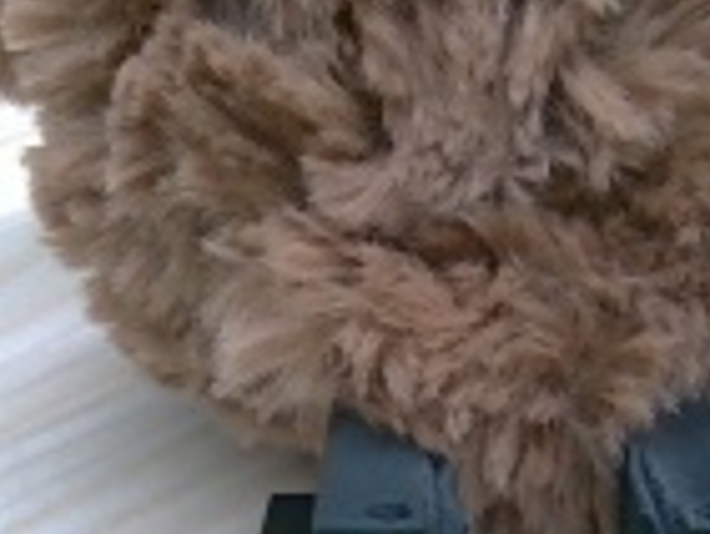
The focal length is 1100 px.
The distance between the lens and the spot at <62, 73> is 0.103 meters.
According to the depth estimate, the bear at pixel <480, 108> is 0.093 meters from the camera.
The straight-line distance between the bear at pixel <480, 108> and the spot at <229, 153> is 0.022 meters.
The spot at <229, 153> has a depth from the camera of 0.097 meters.
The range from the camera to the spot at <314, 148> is 0.096 meters.
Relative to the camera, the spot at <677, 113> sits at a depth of 0.092 meters.
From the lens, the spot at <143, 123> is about 0.098 meters away.
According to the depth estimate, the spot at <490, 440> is 0.090 meters from the camera.
